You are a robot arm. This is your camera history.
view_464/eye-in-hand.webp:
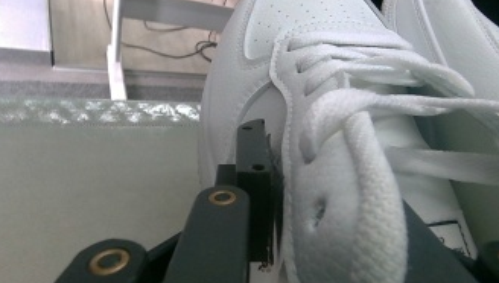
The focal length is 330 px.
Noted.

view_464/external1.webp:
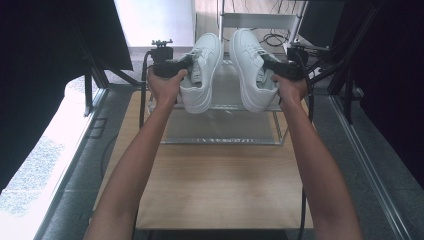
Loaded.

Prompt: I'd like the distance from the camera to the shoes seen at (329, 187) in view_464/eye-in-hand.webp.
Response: 2.7 inches

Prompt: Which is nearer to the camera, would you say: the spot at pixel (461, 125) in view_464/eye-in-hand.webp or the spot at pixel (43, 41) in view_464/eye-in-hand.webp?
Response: The spot at pixel (461, 125) in view_464/eye-in-hand.webp

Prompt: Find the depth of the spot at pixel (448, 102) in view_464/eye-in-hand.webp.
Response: 3.7 inches

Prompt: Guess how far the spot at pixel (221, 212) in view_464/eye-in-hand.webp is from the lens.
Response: 2.8 inches

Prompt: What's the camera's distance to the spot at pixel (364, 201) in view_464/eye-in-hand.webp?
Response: 2.4 inches

